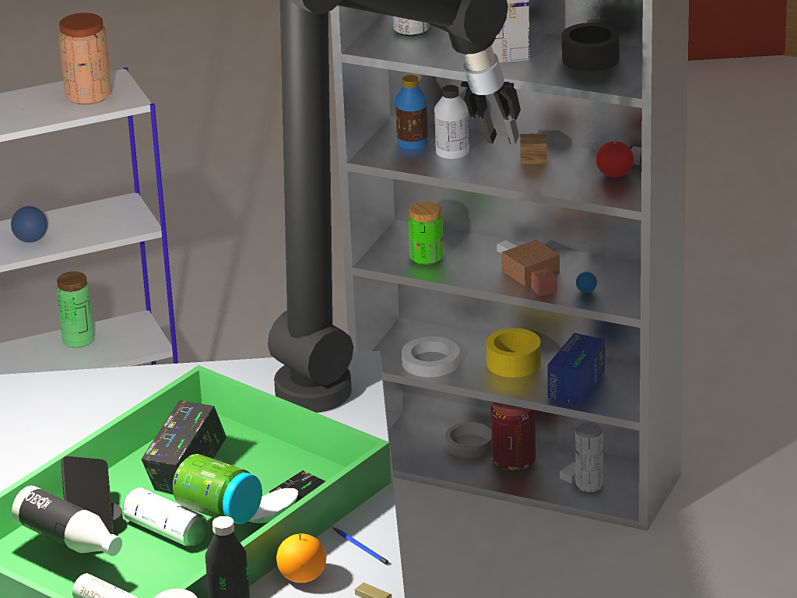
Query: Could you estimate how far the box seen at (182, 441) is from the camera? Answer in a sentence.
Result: The estimated depth of the box seen at (182, 441) from the camera is 4.30 metres.
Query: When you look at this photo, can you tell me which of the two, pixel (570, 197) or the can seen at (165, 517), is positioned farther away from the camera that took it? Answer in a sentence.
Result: Comparing the can seen at (165, 517) and pixel (570, 197), the more distant object is pixel (570, 197).
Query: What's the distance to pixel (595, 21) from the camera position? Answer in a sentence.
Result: Measured from the camera, pixel (595, 21) is 5.02 metres away.
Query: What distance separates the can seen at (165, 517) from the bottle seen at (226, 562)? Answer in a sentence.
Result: The estimated distance from the bottle seen at (226, 562) to the can seen at (165, 517) is 0.28 metres.
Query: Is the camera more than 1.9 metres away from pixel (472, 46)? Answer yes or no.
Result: yes
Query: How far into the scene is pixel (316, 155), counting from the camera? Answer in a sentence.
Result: Relative to the camera, pixel (316, 155) sits at a depth of 4.33 metres.
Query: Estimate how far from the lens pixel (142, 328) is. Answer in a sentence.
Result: The camera sees pixel (142, 328) at a depth of 5.45 metres.
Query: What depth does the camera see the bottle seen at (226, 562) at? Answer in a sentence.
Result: The camera is separated from the bottle seen at (226, 562) by 3.94 metres.
